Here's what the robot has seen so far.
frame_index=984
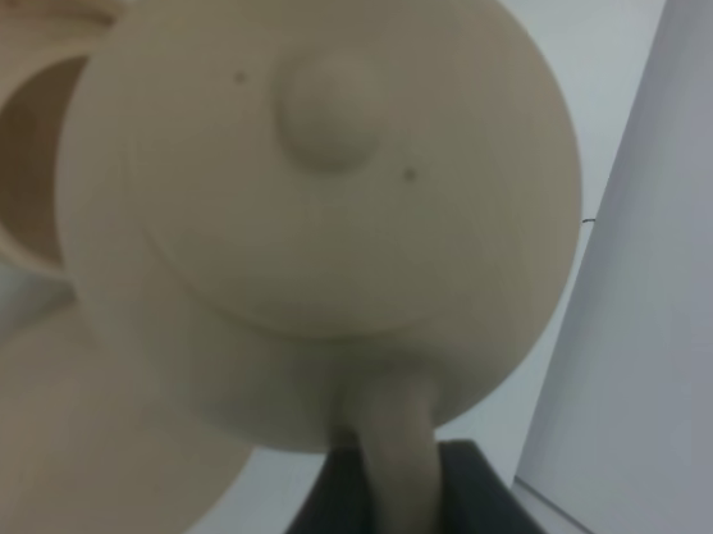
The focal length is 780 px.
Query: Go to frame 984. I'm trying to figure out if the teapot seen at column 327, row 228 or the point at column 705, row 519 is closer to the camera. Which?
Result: The teapot seen at column 327, row 228.
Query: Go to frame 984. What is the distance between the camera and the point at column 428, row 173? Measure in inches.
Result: 4.6 inches.
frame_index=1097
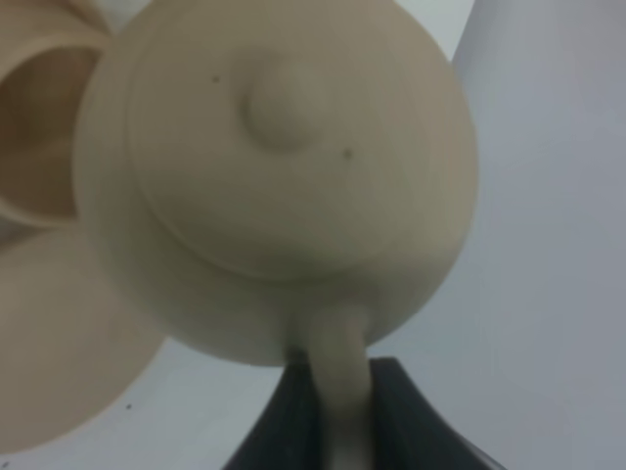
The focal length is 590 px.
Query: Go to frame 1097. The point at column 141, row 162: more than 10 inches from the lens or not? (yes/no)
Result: No.
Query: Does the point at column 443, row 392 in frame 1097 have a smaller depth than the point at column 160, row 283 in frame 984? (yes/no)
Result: No.
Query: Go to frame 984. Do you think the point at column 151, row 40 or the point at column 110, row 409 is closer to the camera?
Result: The point at column 151, row 40.
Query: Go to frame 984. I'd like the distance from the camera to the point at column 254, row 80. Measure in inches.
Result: 4.6 inches.
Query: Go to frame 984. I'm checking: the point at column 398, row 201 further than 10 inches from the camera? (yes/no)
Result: No.
